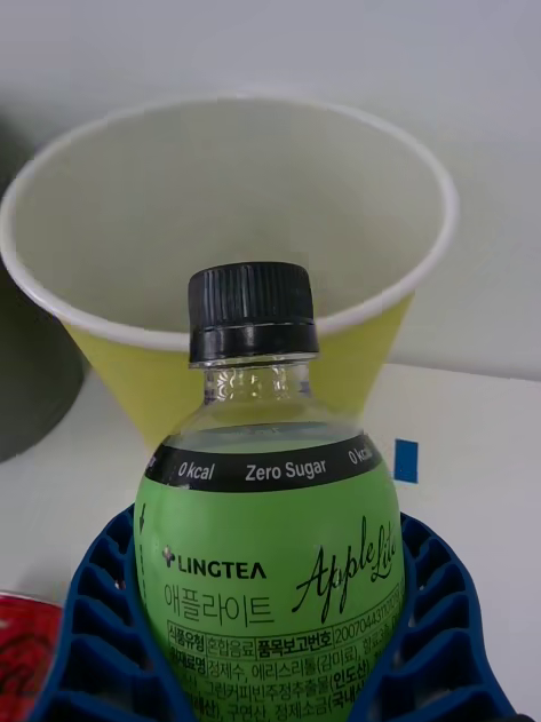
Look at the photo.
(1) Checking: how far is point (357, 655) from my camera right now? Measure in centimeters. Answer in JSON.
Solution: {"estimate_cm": 8.4}
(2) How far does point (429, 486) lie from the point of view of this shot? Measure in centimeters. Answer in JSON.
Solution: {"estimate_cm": 35.9}
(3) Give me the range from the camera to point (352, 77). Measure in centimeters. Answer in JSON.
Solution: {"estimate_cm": 24.3}
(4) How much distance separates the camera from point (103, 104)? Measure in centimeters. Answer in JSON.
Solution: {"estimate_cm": 27.6}
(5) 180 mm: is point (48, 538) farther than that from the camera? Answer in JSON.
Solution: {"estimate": true}
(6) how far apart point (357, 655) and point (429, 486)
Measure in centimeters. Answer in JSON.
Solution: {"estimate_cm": 30.0}
